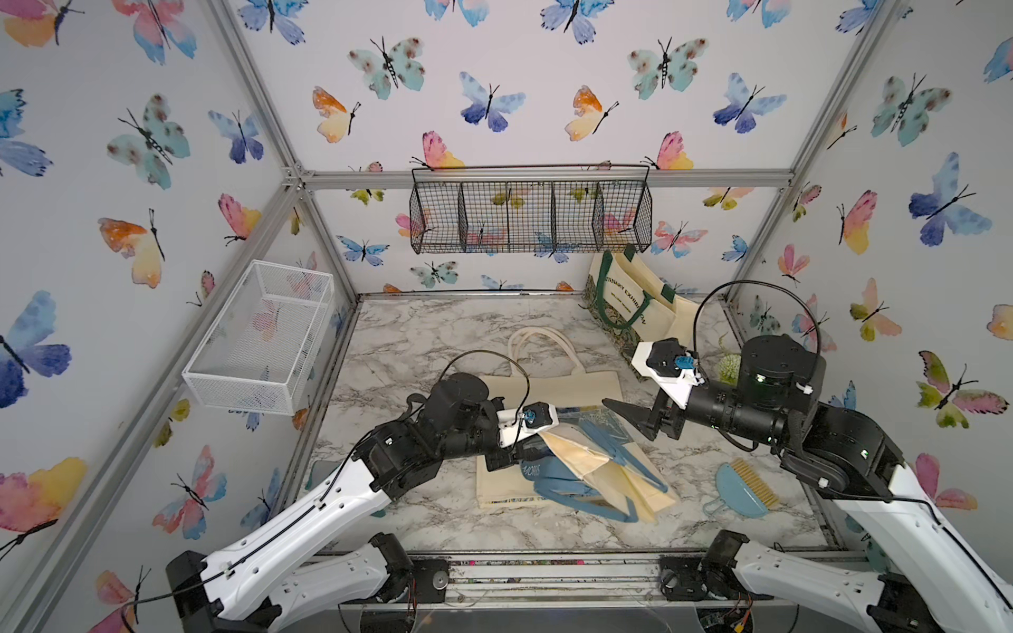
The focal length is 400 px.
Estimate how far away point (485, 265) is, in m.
1.19
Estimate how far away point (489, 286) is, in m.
1.27
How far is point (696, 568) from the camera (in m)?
0.76
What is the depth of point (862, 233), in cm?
78.0
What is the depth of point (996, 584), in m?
0.38
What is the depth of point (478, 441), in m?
0.56
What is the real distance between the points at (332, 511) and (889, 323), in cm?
94.5
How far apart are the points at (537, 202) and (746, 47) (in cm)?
50.5
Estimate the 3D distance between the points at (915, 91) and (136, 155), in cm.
126.3
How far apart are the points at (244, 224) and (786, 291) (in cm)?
95.0
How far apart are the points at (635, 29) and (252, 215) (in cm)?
85.3
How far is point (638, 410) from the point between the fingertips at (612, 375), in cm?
8.0
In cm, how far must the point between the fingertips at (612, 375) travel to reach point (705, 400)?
12.6
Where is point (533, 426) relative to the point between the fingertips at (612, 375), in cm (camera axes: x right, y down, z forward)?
-11.1, 6.7, -1.4
